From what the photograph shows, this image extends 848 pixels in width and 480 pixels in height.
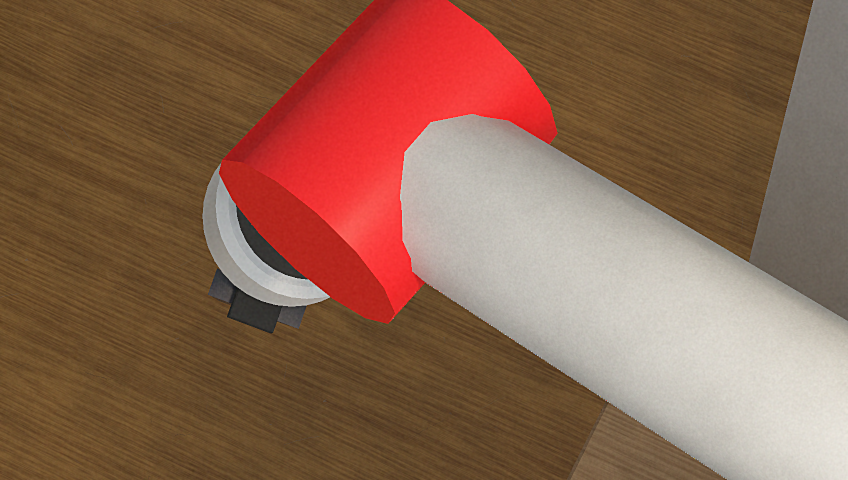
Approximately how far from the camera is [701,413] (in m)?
0.764

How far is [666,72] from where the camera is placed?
226.8cm

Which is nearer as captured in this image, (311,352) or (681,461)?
(681,461)

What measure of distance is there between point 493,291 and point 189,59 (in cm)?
150.9

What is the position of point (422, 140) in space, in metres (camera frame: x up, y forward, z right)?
(0.034, 0.833, -0.001)

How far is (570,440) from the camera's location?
213.5cm

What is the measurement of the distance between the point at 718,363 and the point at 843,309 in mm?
1220

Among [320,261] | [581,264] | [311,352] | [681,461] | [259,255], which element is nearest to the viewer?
[581,264]

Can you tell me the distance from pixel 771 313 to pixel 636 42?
153.3 cm

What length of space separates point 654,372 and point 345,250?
12.3 cm

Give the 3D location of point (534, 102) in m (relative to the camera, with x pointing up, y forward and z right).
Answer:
(0.048, 0.854, 0.039)

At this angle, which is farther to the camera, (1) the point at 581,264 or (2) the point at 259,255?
(2) the point at 259,255

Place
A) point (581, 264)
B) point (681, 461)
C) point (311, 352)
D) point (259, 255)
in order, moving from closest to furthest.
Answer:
point (581, 264)
point (259, 255)
point (681, 461)
point (311, 352)

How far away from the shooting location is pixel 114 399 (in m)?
2.163

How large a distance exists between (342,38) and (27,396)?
4.449 ft

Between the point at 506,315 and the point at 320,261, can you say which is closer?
the point at 506,315

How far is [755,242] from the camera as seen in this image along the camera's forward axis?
6.302 ft

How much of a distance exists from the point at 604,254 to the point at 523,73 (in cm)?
8.9

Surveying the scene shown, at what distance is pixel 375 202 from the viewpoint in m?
0.827

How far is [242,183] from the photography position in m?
0.859

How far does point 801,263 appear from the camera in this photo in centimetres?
191.4

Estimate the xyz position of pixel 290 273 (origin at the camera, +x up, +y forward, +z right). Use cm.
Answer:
(-1.4, 98.4, -5.4)

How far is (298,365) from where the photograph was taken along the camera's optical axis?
2169mm
